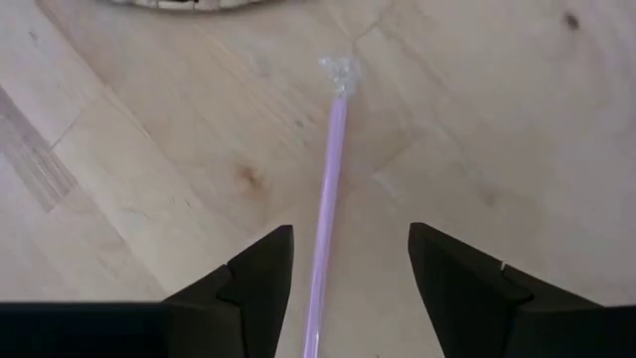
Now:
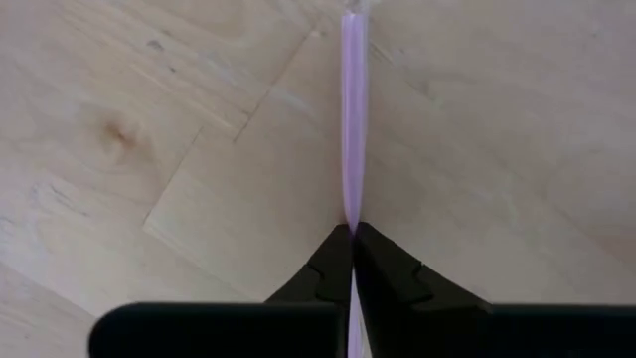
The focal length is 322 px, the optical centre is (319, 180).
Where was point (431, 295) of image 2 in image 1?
on the gripper
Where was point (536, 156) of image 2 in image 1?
[607, 294]
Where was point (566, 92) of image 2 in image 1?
out of view
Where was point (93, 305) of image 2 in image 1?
hidden
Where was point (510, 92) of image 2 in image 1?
[591, 240]
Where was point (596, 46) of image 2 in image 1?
out of view
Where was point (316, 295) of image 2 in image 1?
on the gripper
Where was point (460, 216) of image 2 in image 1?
hidden
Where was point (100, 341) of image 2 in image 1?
on the gripper
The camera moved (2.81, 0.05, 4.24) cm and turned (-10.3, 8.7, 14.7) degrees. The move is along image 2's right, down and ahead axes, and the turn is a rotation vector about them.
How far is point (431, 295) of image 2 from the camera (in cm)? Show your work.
Same point in image 1: it moves with the camera, so can't triangulate
Depth: about 5.9 cm
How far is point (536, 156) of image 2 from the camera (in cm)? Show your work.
Same point in image 1: (607, 294)
Lens distortion: small
With the camera's turn undone = (607, 294) rotated by (10.3, -8.7, -14.7) degrees = (533, 164)
Shift in y = 164 - 156 = 8 px, too small to triangulate
Depth: about 9.4 cm
